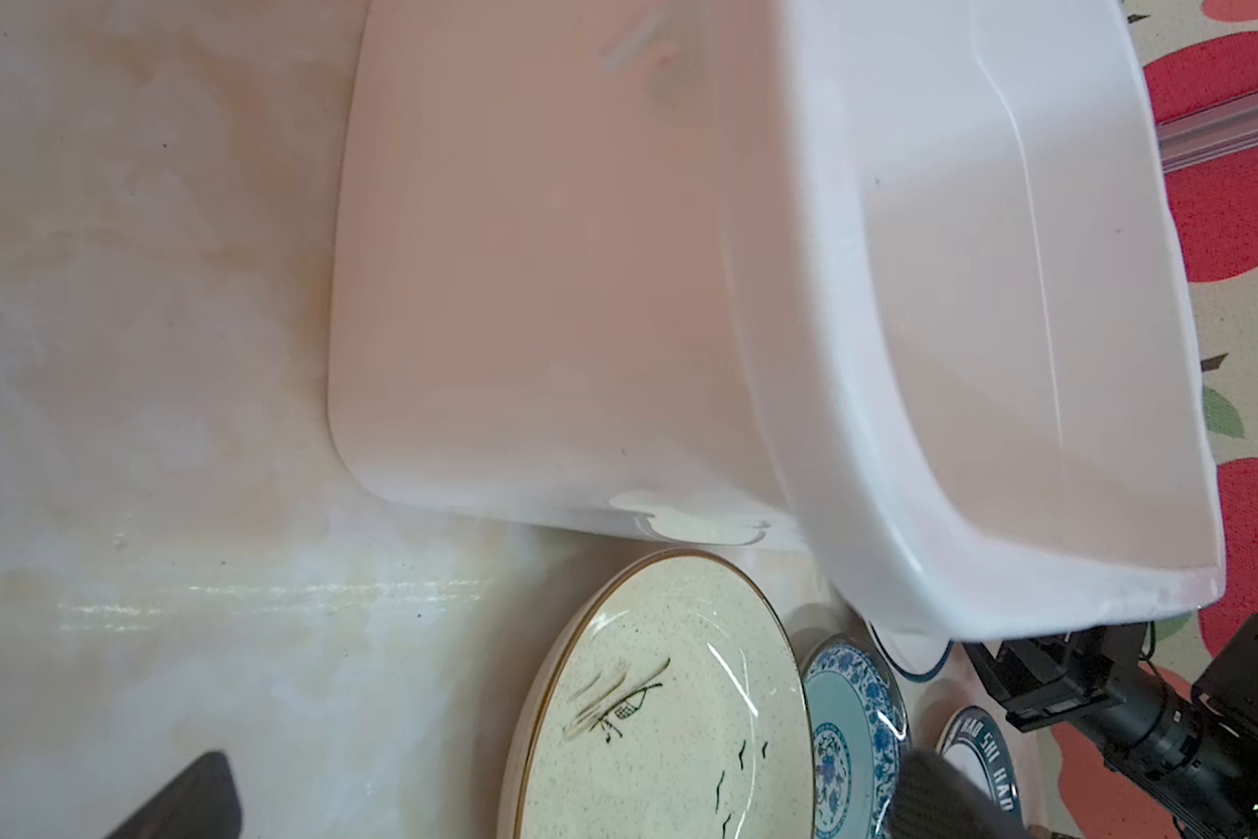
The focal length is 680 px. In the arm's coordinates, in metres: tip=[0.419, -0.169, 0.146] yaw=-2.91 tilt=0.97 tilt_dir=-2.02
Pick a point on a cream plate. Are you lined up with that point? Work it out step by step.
Cream plate: pixel (654, 834)
Going straight down, the gripper lands at: (254, 676)
Offset right in the picture: about 0.160 m
Offset up in the picture: about -0.073 m
Picture right, in the arm's axes = (cos(yaw), sin(yaw)) = (cos(-2.91), sin(-2.91)) = (-0.973, -0.230)
Picture up, in the arm's axes = (-sin(yaw), cos(yaw)) = (0.230, -0.973)
Move = offset right * picture right + offset up * picture up = 0.160 * (-0.973, -0.230) + (-0.073) * (0.230, -0.973) = (-0.172, 0.034) m
Goal = tip + move = (0.419, -0.169) + (-0.172, 0.034) = (0.247, -0.135) m
Length of the move = sqrt((-0.172)^2 + 0.034^2) = 0.175 m
Lined up (within 0.02 m)? 0.175 >= 0.02, so no
